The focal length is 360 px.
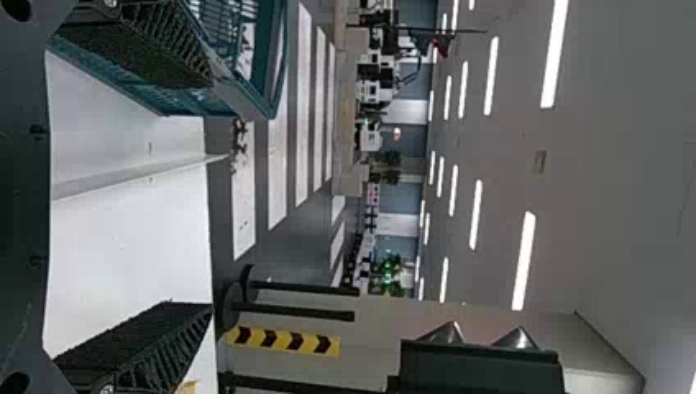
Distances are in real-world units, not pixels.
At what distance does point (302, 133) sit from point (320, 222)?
6.500 feet

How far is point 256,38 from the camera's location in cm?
47.6

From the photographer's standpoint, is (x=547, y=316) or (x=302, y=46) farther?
(x=302, y=46)

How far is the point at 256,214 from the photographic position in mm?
2951

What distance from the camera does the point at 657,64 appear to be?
2243mm

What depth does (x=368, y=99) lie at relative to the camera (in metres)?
9.01

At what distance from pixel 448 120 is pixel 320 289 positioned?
26.534 feet

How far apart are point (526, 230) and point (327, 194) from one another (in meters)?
3.29

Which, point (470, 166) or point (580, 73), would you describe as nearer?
point (580, 73)

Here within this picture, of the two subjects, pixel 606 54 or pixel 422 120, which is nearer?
pixel 606 54

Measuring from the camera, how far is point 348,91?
7.17 meters

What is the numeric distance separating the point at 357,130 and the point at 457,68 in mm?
3031

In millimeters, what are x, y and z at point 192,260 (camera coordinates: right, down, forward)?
(-255, 107, 584)

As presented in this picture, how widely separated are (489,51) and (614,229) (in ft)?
14.97

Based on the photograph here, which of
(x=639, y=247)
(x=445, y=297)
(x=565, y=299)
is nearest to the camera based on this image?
(x=639, y=247)

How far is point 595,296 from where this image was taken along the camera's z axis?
270.0 cm

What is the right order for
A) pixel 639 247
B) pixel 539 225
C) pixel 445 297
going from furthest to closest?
pixel 445 297
pixel 539 225
pixel 639 247

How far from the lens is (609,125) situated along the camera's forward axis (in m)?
2.67

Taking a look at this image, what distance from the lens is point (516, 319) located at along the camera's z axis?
2.83 m

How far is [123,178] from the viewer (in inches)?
14.79

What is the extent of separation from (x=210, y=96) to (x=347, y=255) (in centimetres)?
990.4

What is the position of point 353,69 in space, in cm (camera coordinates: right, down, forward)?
(11.7, -263.8, 746.0)

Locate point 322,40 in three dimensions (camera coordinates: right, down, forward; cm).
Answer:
(-36.3, -220.0, 502.6)
